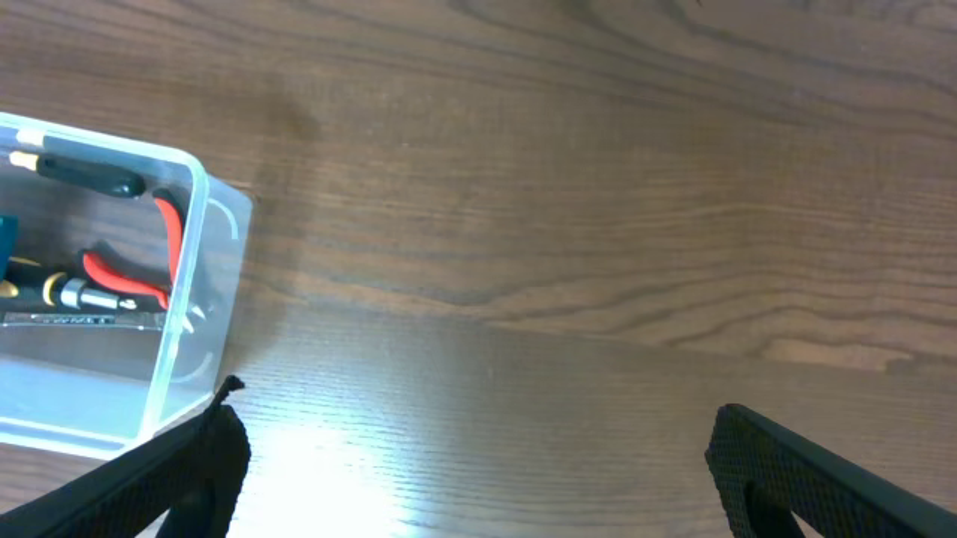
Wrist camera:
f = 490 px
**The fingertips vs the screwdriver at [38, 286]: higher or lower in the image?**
lower

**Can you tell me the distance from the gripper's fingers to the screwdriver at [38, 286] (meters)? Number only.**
0.407

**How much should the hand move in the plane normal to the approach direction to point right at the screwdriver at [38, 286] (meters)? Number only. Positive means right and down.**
(-0.319, 0.087)

